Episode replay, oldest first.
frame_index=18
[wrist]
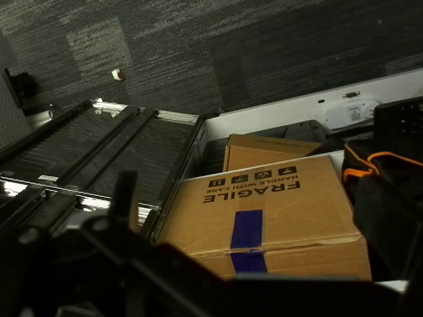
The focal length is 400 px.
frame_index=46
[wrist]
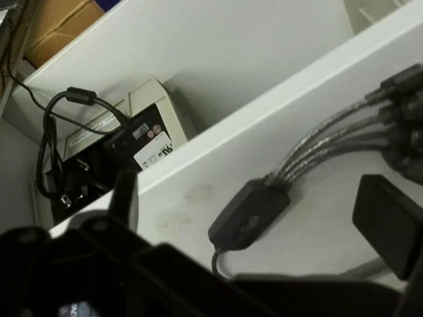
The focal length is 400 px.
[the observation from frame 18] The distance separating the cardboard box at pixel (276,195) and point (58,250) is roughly six hundred sixty-five millimetres.
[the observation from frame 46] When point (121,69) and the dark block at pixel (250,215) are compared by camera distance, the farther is point (121,69).
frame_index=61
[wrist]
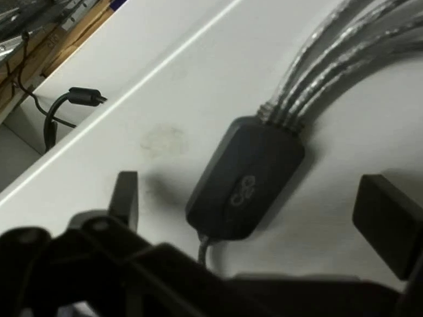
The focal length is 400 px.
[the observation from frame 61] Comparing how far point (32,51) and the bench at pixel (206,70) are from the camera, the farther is point (32,51).
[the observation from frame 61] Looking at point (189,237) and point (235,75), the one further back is point (189,237).
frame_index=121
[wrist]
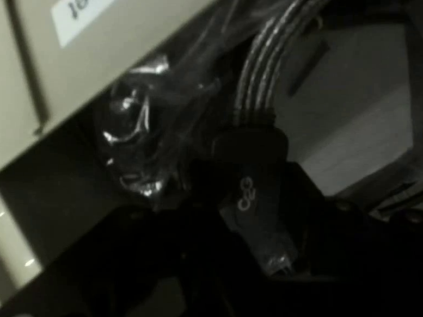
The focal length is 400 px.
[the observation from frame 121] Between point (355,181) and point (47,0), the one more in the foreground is point (47,0).
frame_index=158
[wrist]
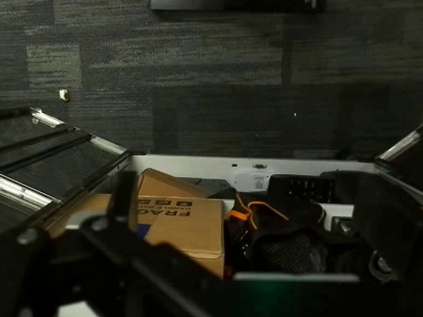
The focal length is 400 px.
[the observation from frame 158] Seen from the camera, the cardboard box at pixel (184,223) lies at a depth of seven hundred eighty-nine millimetres.
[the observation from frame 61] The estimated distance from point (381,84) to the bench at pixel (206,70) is sixty-two millimetres.
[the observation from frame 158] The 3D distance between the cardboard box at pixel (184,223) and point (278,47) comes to nine hundred thirty-five millimetres.
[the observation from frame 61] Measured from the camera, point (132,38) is four hundred forty-four millimetres away.
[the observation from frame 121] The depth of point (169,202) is one hundred seventy-one millimetres.
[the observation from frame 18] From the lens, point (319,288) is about ninety-five millimetres away.
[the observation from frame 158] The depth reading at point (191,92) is one thousand five hundred forty-one millimetres.
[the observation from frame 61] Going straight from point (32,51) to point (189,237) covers four hundred ninety-eight millimetres.
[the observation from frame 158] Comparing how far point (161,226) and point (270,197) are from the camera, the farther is point (270,197).
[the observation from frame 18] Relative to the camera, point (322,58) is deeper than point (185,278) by one thousand three hundred twenty-five millimetres.
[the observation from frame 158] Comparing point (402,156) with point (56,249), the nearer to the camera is point (56,249).
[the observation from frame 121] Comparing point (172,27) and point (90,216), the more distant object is point (90,216).
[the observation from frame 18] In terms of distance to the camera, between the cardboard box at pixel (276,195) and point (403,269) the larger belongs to the cardboard box at pixel (276,195).
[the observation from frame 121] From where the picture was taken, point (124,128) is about one hundred fifty-one millimetres away.
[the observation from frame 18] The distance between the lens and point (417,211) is one hundred thirty-four millimetres.
